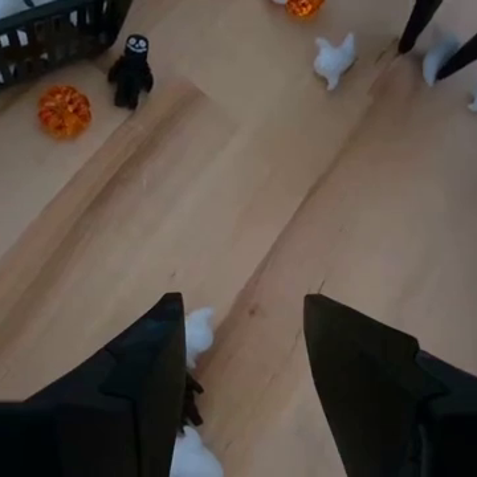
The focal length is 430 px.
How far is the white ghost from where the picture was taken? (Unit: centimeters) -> About 18.0 centimetres
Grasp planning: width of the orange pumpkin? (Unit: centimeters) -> About 2.3 centimetres
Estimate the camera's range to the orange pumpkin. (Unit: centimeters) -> About 19.1 centimetres
